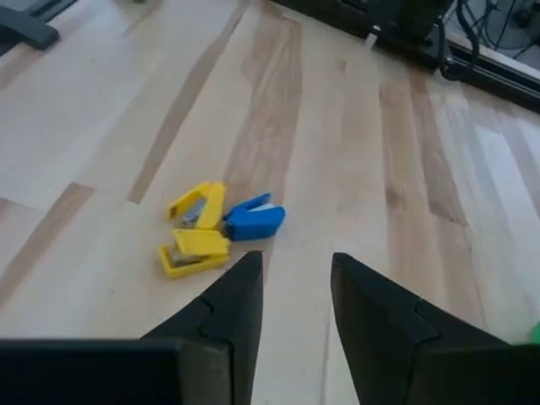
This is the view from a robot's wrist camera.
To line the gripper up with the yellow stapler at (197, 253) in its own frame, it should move 0.048 meters to the left and 0.042 meters down.
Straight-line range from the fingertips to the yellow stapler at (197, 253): 0.106 meters.
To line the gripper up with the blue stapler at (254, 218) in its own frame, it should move 0.017 meters to the left and 0.034 meters down.
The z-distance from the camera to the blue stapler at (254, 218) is 0.231 meters.
